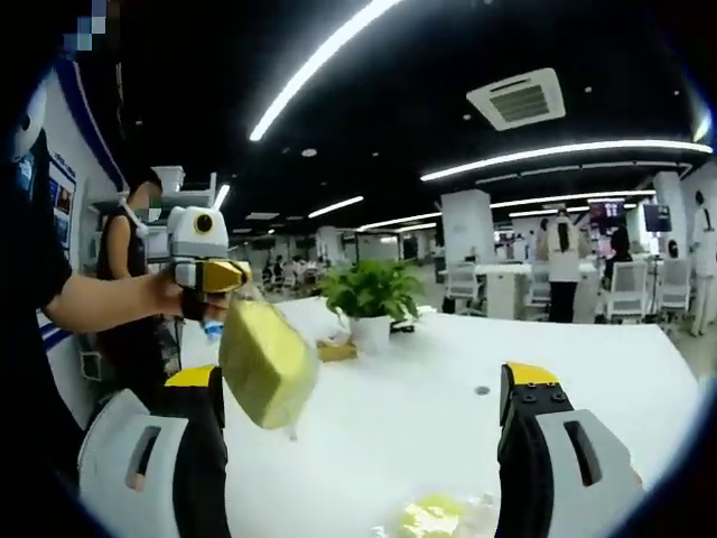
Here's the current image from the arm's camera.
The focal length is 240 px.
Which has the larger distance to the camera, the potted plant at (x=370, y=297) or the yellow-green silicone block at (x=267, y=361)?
the potted plant
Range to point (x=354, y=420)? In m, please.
around 0.414 m
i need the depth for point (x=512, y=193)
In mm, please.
around 5147 mm
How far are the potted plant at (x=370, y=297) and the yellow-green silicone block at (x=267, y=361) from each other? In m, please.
around 0.589 m
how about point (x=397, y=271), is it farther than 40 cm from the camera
yes
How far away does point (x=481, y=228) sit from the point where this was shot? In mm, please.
around 5027 mm
